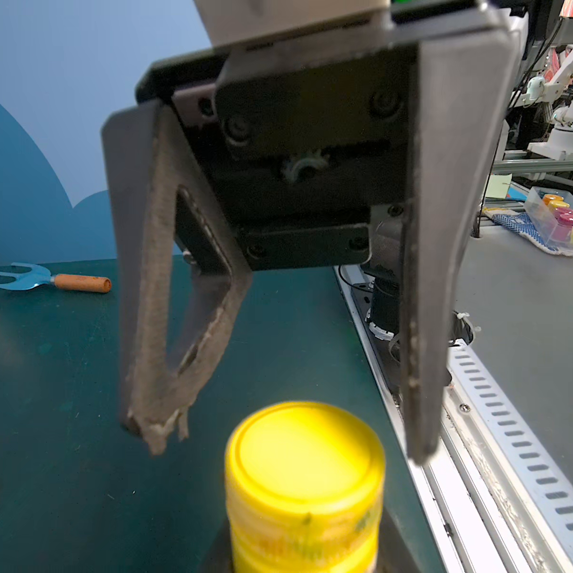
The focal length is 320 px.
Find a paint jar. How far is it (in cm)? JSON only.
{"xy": [303, 452], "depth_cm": 6.8}
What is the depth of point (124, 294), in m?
0.081
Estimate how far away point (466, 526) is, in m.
0.248
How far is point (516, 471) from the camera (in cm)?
28.2
